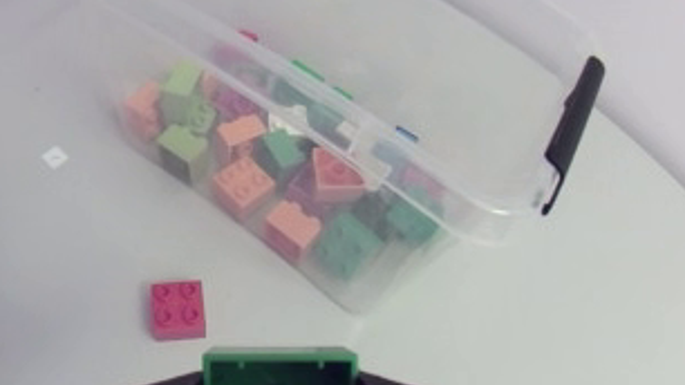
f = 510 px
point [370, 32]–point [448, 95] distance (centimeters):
7.2
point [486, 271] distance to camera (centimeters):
37.5
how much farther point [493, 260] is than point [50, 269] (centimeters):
8.6
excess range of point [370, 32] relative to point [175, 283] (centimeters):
6.5
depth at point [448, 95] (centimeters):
35.2
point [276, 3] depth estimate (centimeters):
38.2
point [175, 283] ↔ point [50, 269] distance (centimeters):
9.3
